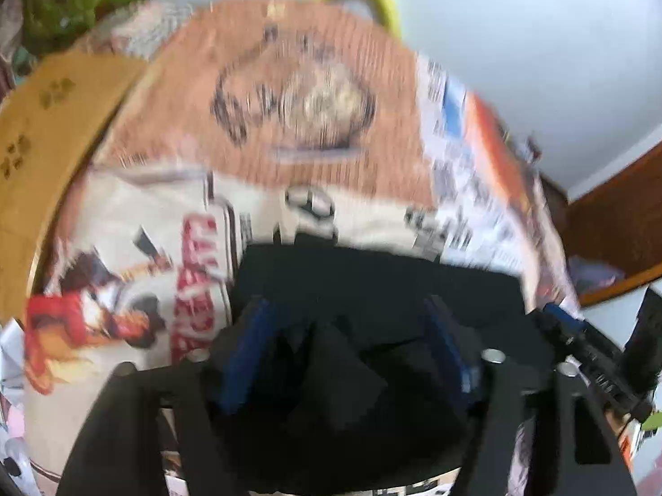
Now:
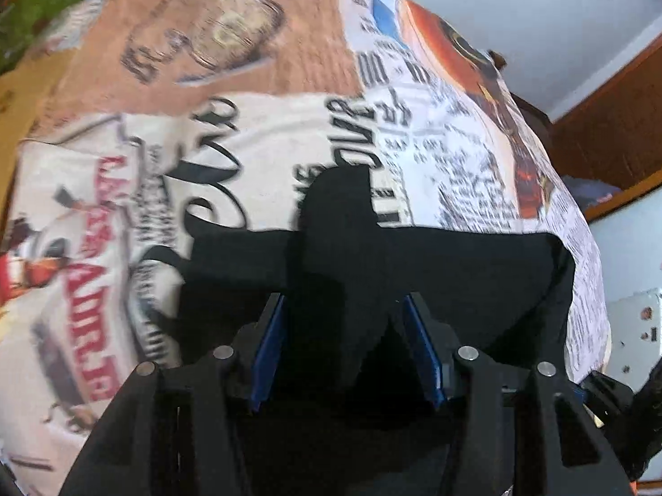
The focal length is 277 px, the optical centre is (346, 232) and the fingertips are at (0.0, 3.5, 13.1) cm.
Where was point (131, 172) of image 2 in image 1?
[222, 241]
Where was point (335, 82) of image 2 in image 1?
[413, 192]
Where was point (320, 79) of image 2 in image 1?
[401, 186]
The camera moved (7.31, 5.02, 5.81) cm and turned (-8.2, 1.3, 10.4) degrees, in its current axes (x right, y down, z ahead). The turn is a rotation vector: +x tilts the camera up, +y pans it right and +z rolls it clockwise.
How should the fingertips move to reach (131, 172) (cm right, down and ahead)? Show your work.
In image 1: (222, 241)
Lens distortion: too large to triangulate
Estimated depth: about 20.9 cm
Right of the camera: about -21.4 cm
Down from the camera: about -6.0 cm
From the fingertips = (right, down, depth) - fingertips = (-21.4, -6.0, 20.9) - (0.0, 3.5, 13.1) = (-21.4, -9.5, 7.8) cm
Between the fingers? no
